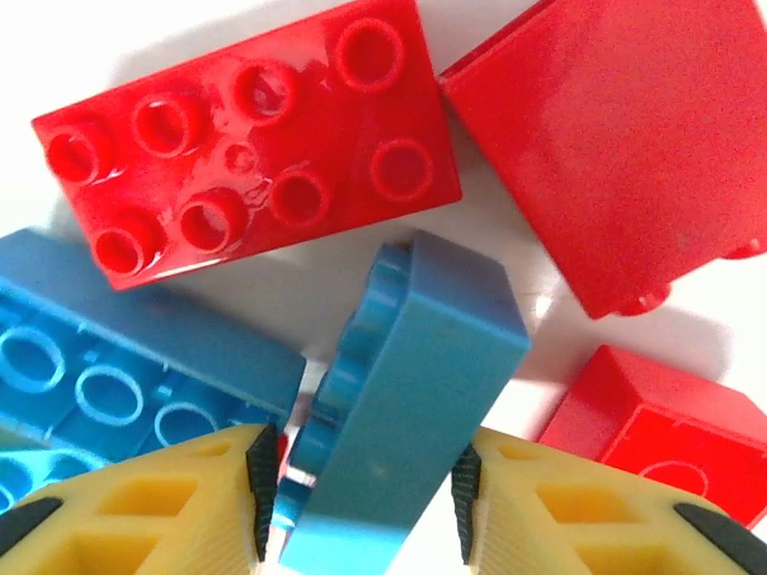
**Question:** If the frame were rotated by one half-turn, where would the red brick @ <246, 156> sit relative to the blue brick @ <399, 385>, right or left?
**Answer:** right

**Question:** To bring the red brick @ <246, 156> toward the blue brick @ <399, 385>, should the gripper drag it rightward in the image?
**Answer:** yes

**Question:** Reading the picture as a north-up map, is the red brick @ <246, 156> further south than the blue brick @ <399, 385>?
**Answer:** no

